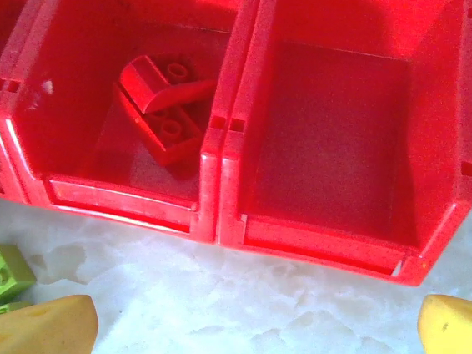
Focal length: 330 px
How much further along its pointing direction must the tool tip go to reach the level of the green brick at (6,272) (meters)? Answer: Estimated 0.095 meters.
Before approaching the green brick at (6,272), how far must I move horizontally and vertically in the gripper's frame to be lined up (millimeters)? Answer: Move the gripper 160 millimeters left and 66 millimeters down.
